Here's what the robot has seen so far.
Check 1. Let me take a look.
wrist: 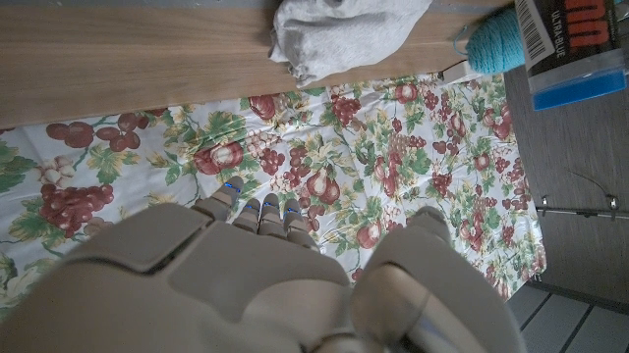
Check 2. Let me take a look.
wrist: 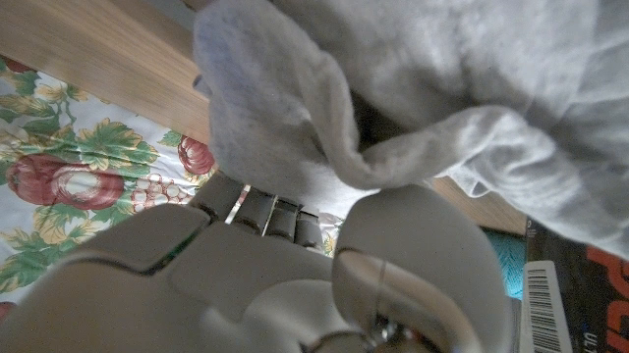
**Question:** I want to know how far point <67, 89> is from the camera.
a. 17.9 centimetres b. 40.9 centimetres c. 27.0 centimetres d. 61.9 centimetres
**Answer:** c.

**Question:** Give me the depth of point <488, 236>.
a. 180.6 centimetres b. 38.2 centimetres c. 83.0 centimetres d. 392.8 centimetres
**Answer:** b.

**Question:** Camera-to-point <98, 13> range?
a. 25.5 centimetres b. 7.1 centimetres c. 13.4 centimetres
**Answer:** c.

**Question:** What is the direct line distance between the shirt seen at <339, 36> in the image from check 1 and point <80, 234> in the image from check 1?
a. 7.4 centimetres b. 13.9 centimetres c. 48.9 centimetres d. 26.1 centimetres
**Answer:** c.

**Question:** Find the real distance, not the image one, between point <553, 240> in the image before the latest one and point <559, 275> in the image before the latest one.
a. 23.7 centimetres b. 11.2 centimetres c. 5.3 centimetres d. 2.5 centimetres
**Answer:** a.

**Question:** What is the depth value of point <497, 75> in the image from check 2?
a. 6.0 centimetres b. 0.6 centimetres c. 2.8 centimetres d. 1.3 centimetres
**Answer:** a.

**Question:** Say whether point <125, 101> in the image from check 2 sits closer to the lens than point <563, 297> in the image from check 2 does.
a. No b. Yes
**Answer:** a.

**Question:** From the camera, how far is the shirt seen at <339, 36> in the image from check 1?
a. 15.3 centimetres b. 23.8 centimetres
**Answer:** b.

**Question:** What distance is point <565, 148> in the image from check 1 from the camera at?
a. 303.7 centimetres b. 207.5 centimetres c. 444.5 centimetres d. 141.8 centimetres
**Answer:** d.

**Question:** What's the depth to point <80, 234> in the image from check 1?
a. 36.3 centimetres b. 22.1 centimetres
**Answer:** a.

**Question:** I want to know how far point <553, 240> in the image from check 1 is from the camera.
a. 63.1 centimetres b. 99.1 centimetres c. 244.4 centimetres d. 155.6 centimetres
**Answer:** d.

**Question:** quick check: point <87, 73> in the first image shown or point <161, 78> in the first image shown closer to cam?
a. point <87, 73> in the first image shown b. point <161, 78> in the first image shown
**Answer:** a.

